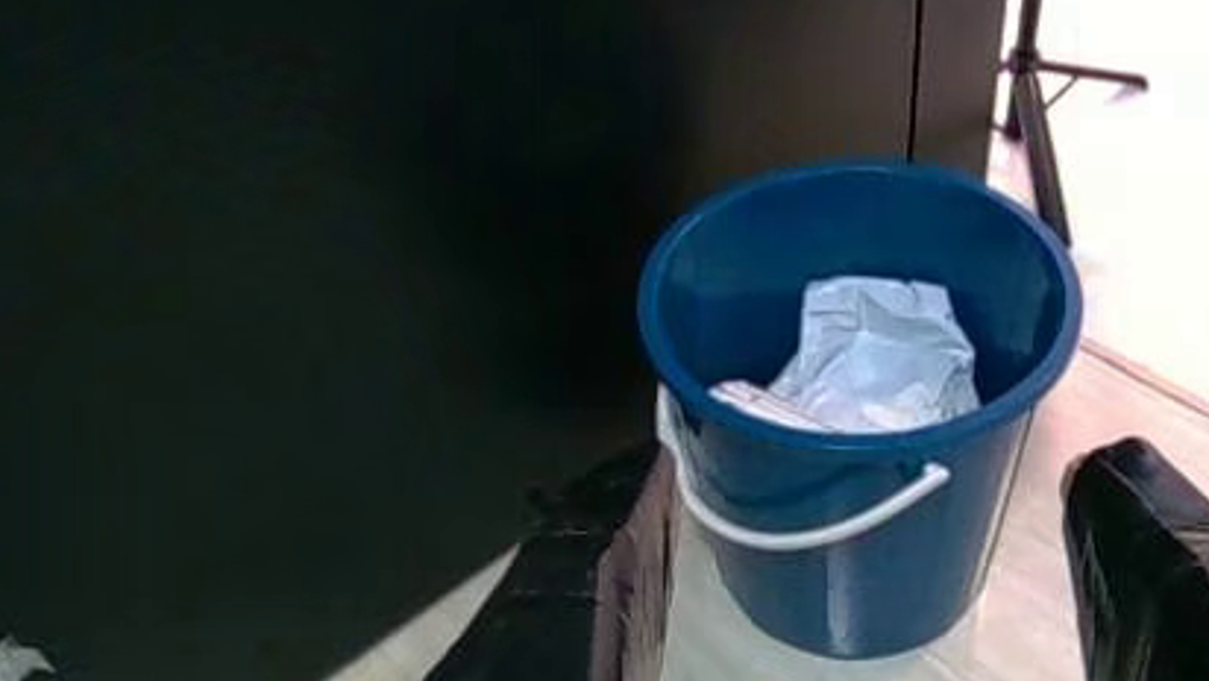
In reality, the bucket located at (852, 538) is 0.25 metres wide.
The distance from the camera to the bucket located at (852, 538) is 0.75 metres.
